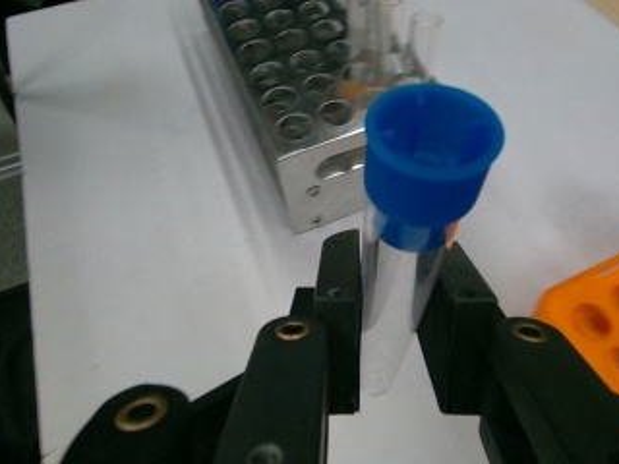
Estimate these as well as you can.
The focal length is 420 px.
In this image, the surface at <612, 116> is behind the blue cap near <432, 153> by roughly 10in.
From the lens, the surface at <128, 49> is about 15in away.
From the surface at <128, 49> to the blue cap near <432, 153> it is 16in.
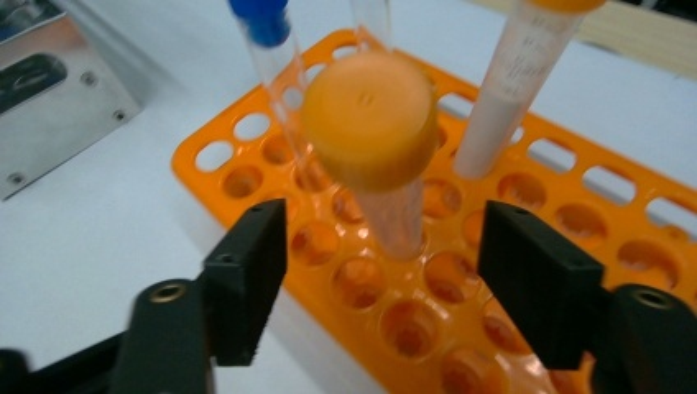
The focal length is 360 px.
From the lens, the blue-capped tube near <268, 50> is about 4in away.
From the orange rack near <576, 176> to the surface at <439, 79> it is 3in.
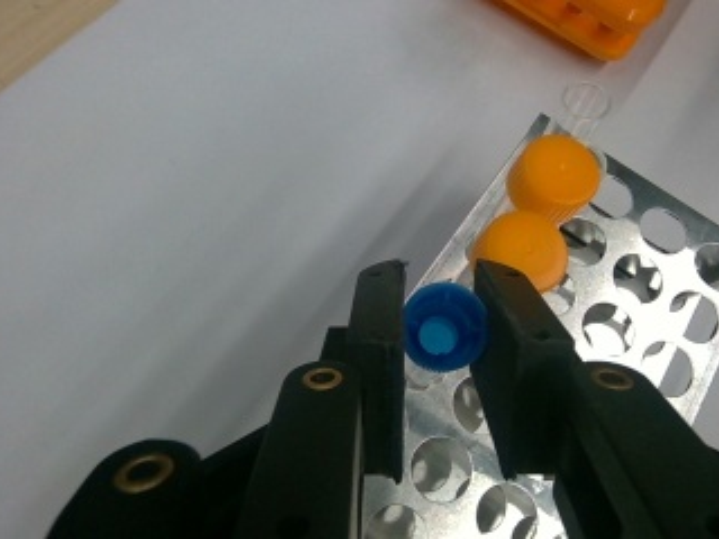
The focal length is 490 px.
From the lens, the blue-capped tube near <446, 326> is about 3in away.
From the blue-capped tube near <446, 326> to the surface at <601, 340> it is 4in.
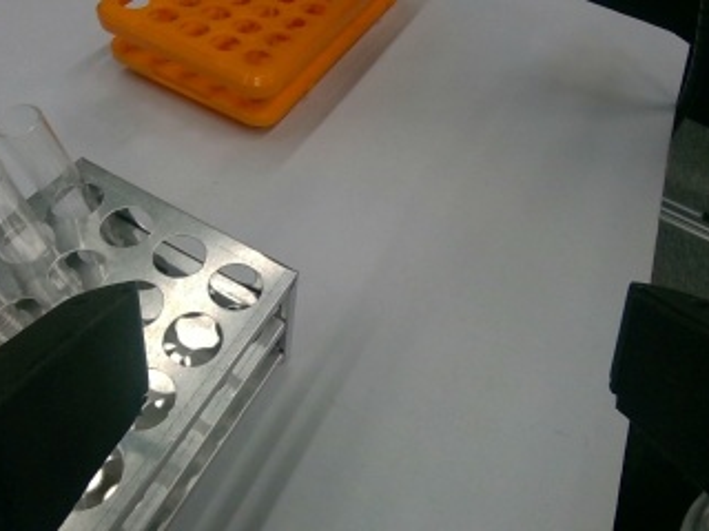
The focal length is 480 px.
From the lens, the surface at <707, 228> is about 50in away.
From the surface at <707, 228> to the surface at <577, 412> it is 52in.
